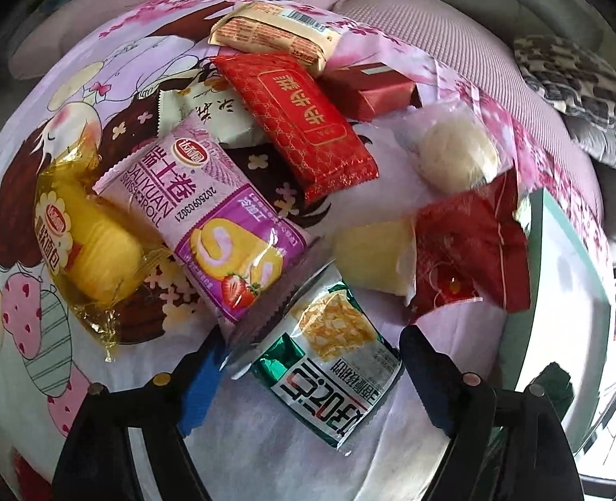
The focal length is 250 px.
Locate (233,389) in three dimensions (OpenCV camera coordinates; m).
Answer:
(-0.033, 0.059, 0.094)

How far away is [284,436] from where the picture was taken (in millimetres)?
91

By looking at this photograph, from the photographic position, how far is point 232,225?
86 mm

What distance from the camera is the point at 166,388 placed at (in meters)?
0.061

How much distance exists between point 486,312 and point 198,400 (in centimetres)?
15.7

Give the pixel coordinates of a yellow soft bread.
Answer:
[94,259]

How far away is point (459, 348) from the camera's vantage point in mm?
115

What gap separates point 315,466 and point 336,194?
0.444ft

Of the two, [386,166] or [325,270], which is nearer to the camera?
[325,270]

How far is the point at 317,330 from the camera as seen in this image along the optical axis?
0.083 m

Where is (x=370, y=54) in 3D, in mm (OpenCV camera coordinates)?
(53, -174, 169)

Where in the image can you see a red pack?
[303,118]

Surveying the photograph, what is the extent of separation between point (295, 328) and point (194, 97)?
0.401 ft

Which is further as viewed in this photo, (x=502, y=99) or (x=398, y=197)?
(x=502, y=99)

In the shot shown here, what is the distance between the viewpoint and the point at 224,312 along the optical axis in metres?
0.085

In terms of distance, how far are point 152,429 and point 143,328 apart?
56 millimetres

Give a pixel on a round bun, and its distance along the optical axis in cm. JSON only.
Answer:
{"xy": [456, 152], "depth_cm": 10.6}

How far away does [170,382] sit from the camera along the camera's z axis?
64 millimetres

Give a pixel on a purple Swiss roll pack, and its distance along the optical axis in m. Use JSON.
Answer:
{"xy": [201, 222], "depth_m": 0.083}

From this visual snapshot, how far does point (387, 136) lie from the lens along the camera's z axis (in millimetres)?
139

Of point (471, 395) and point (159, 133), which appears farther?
point (159, 133)
